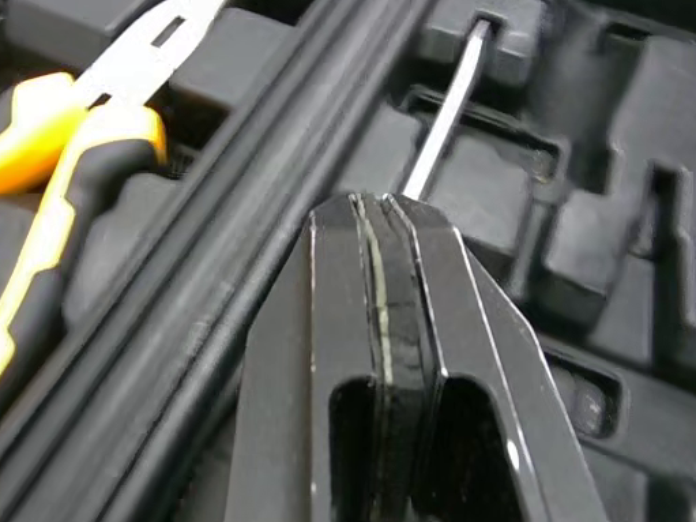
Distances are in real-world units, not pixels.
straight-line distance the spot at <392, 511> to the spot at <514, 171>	7.7 cm
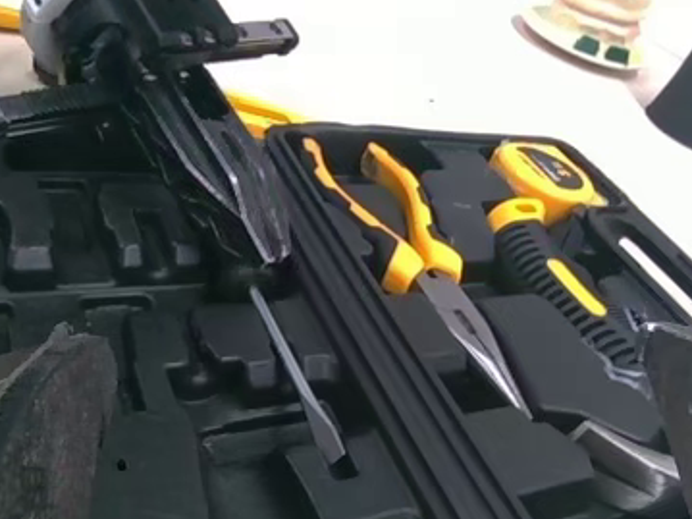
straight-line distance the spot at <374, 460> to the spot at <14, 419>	16.7 cm
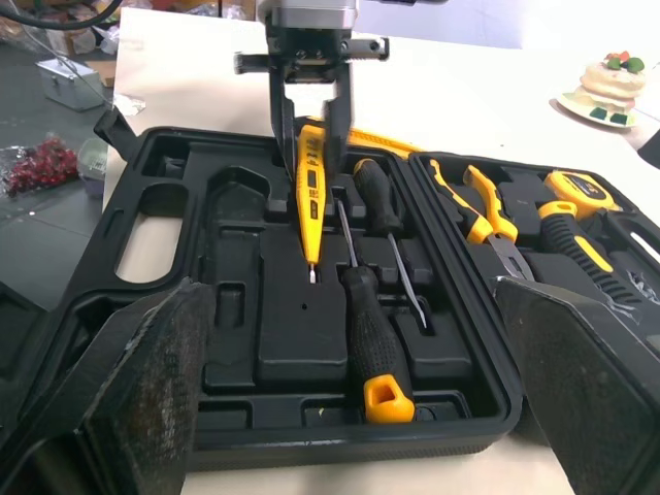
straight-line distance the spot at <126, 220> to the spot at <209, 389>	10.4 cm
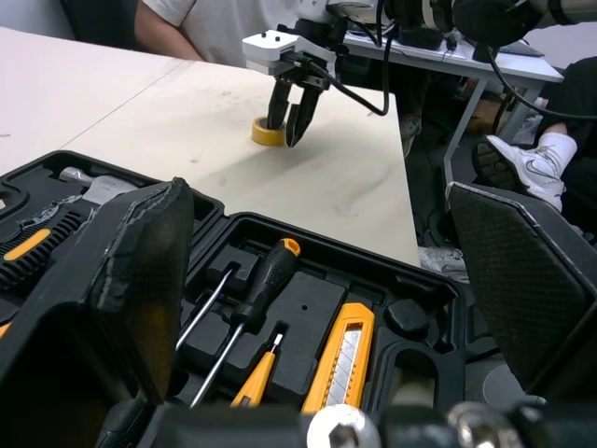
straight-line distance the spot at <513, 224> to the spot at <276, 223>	22.9 cm
